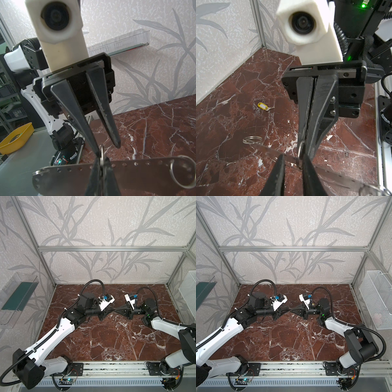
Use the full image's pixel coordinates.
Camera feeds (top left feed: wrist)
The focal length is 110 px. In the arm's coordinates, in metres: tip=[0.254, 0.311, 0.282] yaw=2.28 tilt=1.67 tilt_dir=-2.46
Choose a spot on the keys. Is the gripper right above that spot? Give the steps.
Keys: at (143, 174)
Going straight down, the gripper lands at: (99, 161)
Offset right in the image ≈ 0.033 m
Offset up in the image ≈ -0.001 m
Image right, in the arm's axes = (cos(yaw), sin(yaw)) = (cos(2.28), sin(2.28)) = (-0.651, 0.759)
Image up, in the arm's axes = (-sin(yaw), cos(yaw)) = (-0.759, -0.651)
Move = offset right × image right + offset up × image up = 0.033 × (-0.651, 0.759) + (-0.001) × (-0.759, -0.651) = (-0.021, 0.026) m
Goal = tip + move = (0.254, 0.311) + (-0.021, 0.026) = (0.233, 0.337) m
Length of the move = √((-0.021)² + 0.026²) = 0.033 m
Lined up (within 0.02 m)? 0.033 ≥ 0.02, so no
